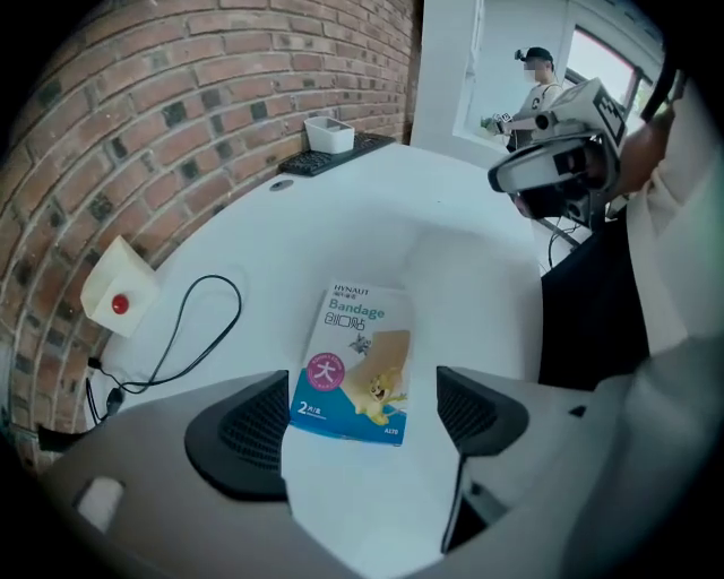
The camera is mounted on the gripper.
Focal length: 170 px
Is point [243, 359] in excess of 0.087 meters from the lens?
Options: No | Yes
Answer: Yes
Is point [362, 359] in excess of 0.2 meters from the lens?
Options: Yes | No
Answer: No
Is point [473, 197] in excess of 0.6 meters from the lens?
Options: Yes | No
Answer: No
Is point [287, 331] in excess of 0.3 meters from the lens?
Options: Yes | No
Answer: No
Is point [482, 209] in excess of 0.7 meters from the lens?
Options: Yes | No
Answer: No
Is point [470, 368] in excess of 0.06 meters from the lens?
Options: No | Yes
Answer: Yes
